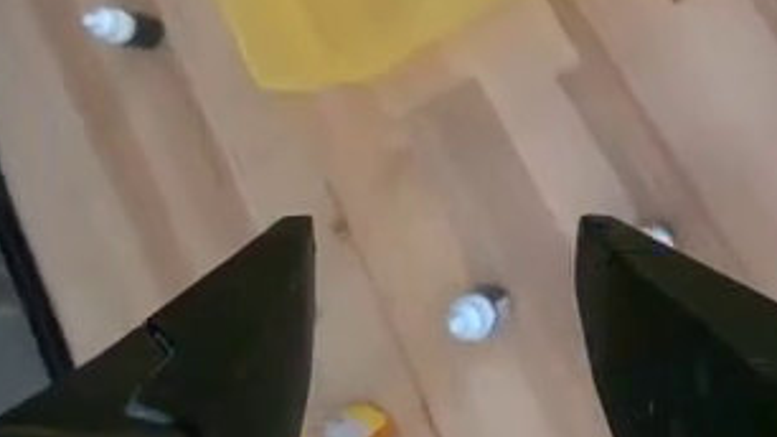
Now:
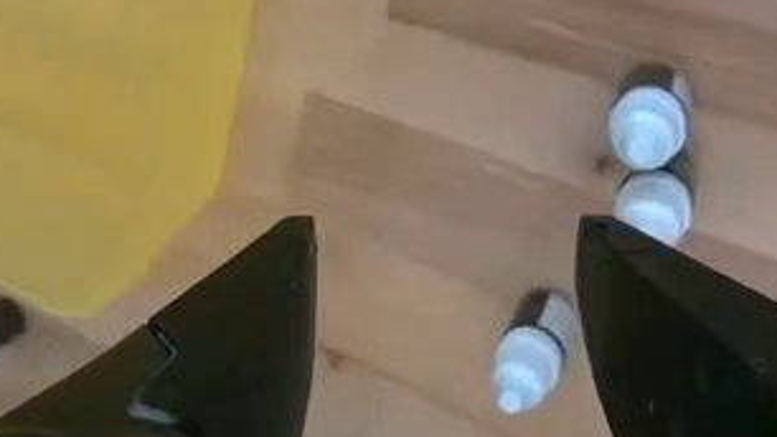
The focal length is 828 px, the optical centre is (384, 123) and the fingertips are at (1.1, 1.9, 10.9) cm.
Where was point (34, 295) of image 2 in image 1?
[247, 52]
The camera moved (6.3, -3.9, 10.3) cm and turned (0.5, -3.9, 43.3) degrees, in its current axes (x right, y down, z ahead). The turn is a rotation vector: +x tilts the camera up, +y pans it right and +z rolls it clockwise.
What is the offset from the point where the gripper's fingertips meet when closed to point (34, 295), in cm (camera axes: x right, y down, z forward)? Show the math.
Match in image 1: (247, 52)
Lens distortion: small
With the camera's turn undone = (247, 52) rotated by (-0.5, 3.9, -43.3) degrees = (291, 151)
Shift in x = 291 - 34 = 257 px
Pixels from centre = 291 - 384 = -93 px
Depth = (focal length * move right - pixels from centre * move ahead) / shift = (828 * 6.3 - (-93) * 10.3) / 257 = (5216.4 - (-957.9)) / 257 = 6174.3 / 257 = 24.0 cm
Right of the camera = (x - centre x) * depth / focal length = (34 - 384) * 24.0 / 828 = -10.1 cm
Down from the camera = (y - centre y) * depth / focal length = (295 - 123) * 24.0 / 828 = 5.0 cm
From the fingertips = (right, down, depth) - fingertips = (-10.1, 5.0, 24.0) - (1.1, 1.9, 10.9) = (-11.2, 3.1, 13.1) cm
Would closing now pinch that exact spot? no
